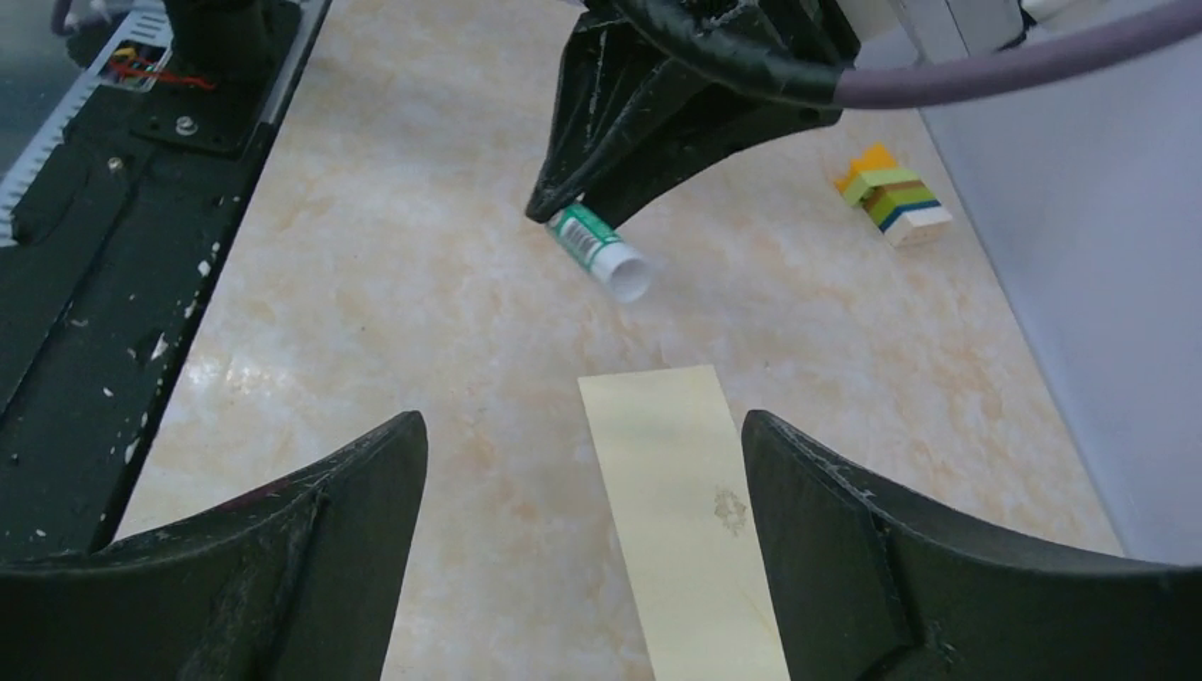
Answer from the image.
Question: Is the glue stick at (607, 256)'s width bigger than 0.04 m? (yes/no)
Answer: No

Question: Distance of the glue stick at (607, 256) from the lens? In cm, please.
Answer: 22 cm

